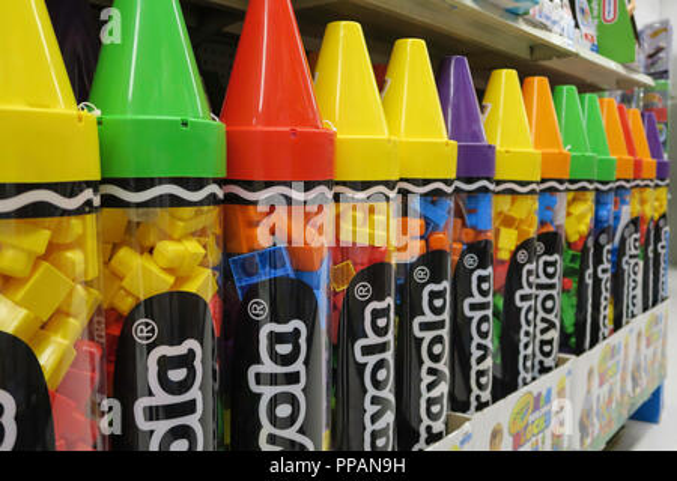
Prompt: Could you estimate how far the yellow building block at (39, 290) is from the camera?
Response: That's 88.7 centimetres.

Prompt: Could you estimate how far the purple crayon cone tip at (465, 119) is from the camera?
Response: That's 134.7 centimetres.

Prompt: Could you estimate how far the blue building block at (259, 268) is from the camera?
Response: That's 105.6 centimetres.

